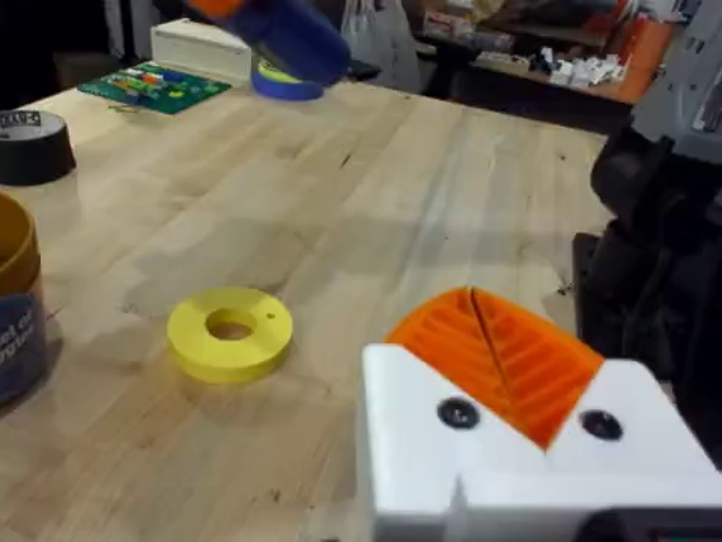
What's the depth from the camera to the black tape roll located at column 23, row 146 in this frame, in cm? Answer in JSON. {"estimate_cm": 52.0}
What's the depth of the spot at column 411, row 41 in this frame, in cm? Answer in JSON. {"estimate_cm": 161.4}
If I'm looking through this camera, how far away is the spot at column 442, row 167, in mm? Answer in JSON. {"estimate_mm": 711}
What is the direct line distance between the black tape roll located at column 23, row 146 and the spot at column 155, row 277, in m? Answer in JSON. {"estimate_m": 0.216}
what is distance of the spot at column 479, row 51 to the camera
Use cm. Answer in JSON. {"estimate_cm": 180.0}
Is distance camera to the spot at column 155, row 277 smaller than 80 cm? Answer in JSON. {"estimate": true}
